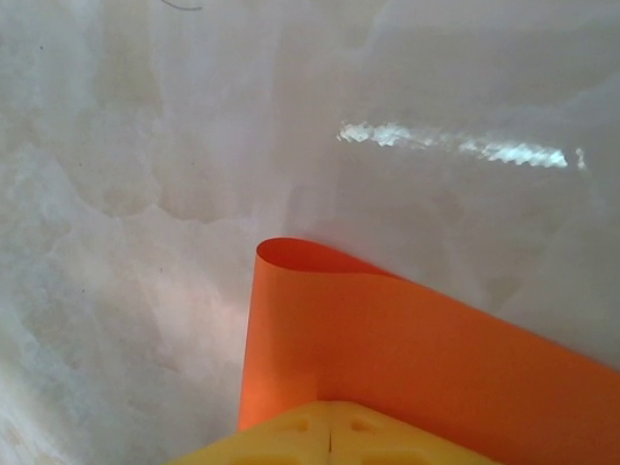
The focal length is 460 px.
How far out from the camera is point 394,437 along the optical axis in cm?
7.2

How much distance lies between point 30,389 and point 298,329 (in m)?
0.150

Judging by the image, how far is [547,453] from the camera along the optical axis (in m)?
0.071

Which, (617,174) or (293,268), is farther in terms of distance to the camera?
(293,268)

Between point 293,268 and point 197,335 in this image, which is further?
point 197,335

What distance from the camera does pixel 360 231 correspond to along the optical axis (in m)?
0.079

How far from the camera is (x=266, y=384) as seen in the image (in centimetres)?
9.9

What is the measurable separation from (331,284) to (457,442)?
3.6 centimetres

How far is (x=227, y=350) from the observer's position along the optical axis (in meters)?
0.107

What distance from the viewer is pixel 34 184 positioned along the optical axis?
0.139m

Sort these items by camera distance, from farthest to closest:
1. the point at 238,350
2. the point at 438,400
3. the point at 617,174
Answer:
the point at 238,350 > the point at 438,400 > the point at 617,174

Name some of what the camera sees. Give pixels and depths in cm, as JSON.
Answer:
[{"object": "paper", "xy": [446, 356], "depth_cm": 7.6}]

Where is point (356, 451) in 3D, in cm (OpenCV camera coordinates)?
(0.7, 3.3, 6.8)

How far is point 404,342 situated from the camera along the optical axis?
0.079 metres

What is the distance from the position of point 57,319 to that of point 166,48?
0.341 ft

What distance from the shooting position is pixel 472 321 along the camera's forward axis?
7.1cm

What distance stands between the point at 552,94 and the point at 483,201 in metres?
0.017

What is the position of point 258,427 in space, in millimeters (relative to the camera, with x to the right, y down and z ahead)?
(-9, 33, 77)
